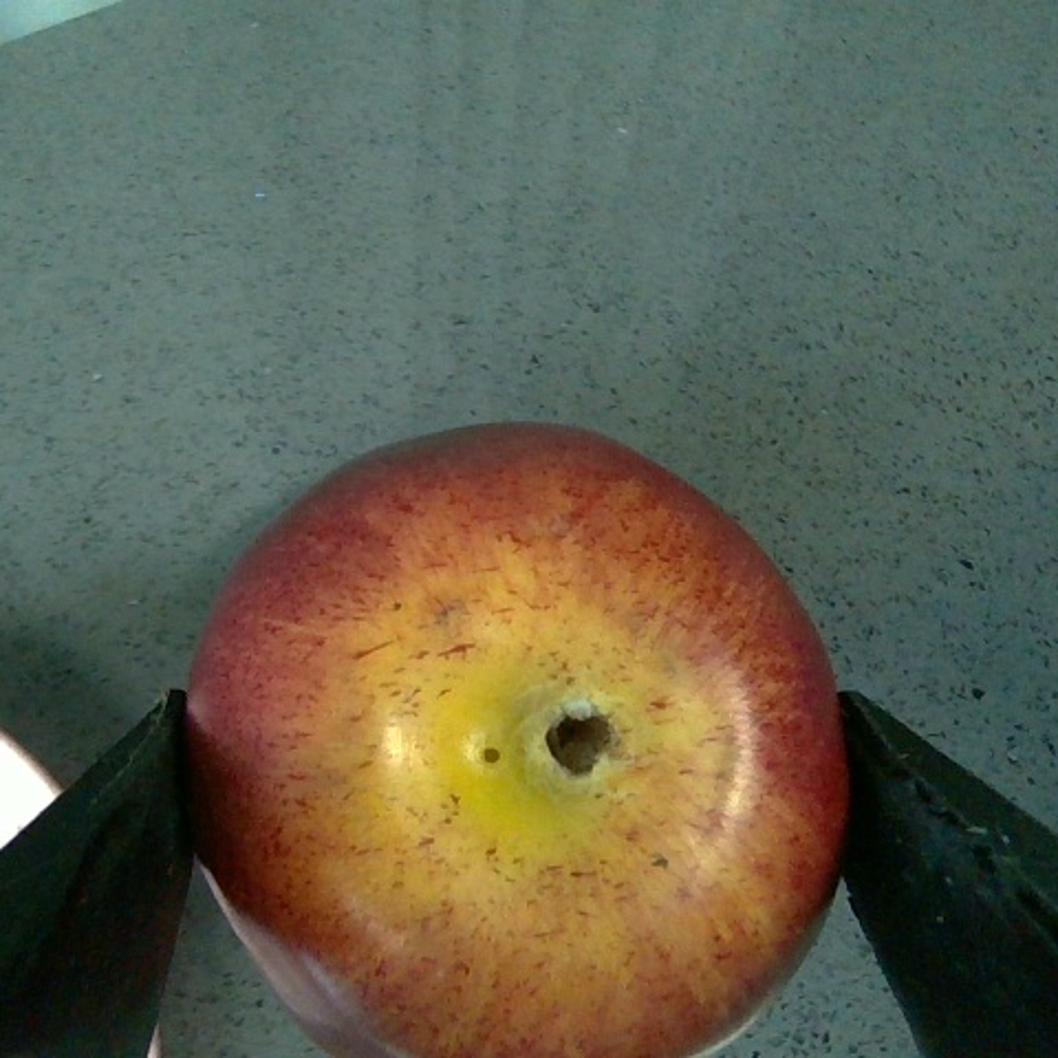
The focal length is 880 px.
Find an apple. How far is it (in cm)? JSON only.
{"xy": [519, 781], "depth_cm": 7.7}
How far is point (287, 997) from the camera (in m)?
0.086
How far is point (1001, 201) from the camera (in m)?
0.354
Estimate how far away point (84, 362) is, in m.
0.306
